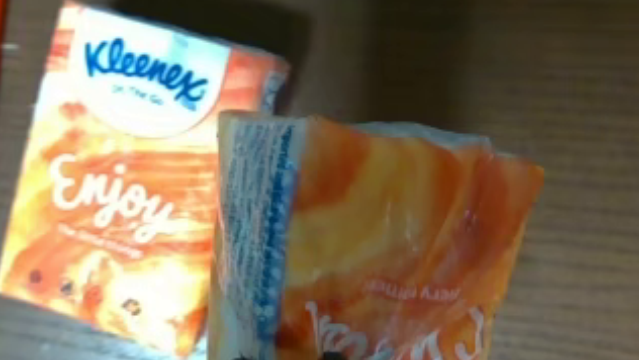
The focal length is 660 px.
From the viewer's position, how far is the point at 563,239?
0.175m

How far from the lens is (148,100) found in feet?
0.477

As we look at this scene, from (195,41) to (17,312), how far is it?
0.099 metres

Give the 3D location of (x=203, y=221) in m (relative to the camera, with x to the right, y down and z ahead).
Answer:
(-0.027, 0.009, 0.148)

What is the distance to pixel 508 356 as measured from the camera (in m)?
0.180

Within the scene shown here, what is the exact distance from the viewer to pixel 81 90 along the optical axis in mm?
146

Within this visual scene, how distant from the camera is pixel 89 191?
14.9 centimetres

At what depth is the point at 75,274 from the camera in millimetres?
151

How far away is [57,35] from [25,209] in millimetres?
41

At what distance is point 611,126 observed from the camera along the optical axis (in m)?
0.171

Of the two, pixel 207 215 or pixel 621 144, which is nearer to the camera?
pixel 207 215

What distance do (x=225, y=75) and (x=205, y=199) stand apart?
28 millimetres

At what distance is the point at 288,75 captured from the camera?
0.512 ft

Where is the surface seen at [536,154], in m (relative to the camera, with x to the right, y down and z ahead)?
(0.056, -0.007, 0.173)

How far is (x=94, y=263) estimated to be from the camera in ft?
0.493

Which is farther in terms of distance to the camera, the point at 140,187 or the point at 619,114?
the point at 619,114

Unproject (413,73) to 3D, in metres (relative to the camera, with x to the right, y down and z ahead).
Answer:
(0.024, -0.027, 0.171)

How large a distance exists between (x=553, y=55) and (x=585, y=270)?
2.22 inches

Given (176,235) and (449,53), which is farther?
(449,53)

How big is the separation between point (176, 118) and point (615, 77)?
0.110 metres

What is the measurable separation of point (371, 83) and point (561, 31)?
1.94 inches
